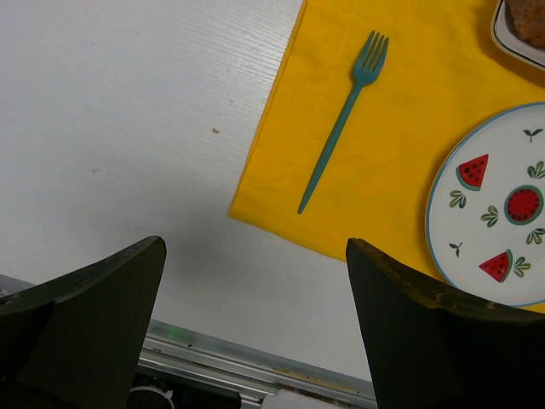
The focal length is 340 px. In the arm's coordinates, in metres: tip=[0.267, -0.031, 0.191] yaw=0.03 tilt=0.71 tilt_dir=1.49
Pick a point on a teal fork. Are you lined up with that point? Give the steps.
Teal fork: at (370, 61)
Spot straight below the gripper: (245, 191)
Error right in the image ≈ 0.112 m
Error up in the image ≈ 0.117 m
Image right, in the arm's axes = (cos(yaw), sin(yaw)) = (cos(0.03), sin(0.03)) = (1.000, 0.030)
Image up, in the arm's axes = (-sin(yaw), cos(yaw)) = (-0.030, 1.000)
Move = error right × image right + error up × image up = 0.112 × (1.000, 0.030) + 0.117 × (-0.030, 1.000) = (0.108, 0.120) m
Target = tip + move = (0.267, -0.031) + (0.108, 0.120) = (0.375, 0.089) m
Length of the move = √(0.108² + 0.120²) = 0.161 m
Lined up (within 0.02 m)? 0.161 ≥ 0.02, so no
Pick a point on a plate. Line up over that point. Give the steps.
Plate: at (485, 215)
Spot straight below the gripper: (245, 191)
Error right in the image ≈ 0.241 m
Error up in the image ≈ -0.025 m
Image right, in the arm's axes = (cos(yaw), sin(yaw)) = (cos(0.03), sin(0.03)) = (1.000, 0.030)
Image up, in the arm's axes = (-sin(yaw), cos(yaw)) = (-0.030, 1.000)
Move = error right × image right + error up × image up = 0.241 × (1.000, 0.030) + (-0.025) × (-0.030, 1.000) = (0.242, -0.018) m
Target = tip + move = (0.267, -0.031) + (0.242, -0.018) = (0.509, -0.049) m
Length of the move = √(0.242² + (-0.018)²) = 0.243 m
Lined up before moving (within 0.02 m)? 0.243 ≥ 0.02, so no
